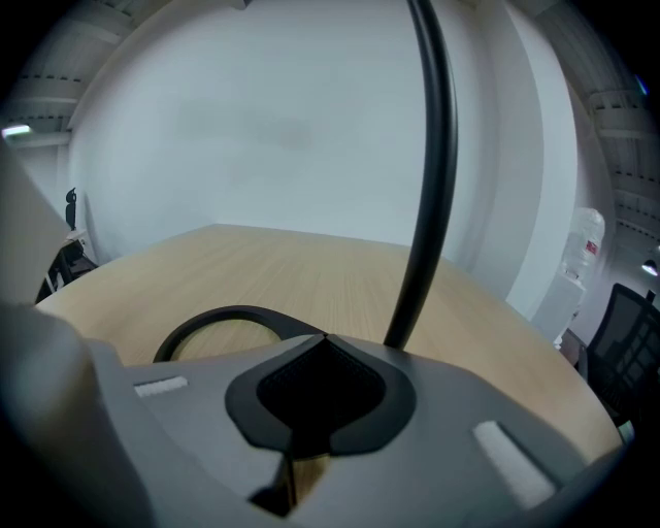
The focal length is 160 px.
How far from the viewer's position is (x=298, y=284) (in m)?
0.204

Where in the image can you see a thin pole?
(428, 175)

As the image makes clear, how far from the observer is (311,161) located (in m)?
0.448

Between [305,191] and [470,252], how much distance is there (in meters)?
0.714

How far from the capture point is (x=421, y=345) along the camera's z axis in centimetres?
12.5

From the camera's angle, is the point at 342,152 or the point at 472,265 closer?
the point at 342,152

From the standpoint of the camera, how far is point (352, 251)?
0.382m

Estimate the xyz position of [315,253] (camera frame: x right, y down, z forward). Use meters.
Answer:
(-0.034, -0.018, 0.334)

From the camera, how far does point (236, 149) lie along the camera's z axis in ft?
1.406

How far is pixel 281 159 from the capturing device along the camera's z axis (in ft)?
1.465

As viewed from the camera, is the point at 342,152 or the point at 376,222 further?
the point at 376,222

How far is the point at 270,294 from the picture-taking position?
17.3 cm

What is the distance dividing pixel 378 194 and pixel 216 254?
1.592 feet

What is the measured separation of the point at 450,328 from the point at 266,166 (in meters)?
0.615

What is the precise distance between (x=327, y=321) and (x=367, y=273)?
0.140 meters

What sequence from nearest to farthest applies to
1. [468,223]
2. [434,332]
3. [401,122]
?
[434,332]
[401,122]
[468,223]

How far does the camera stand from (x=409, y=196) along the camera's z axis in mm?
475

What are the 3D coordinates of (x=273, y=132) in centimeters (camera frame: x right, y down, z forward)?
(-18.7, -42.4, 41.0)
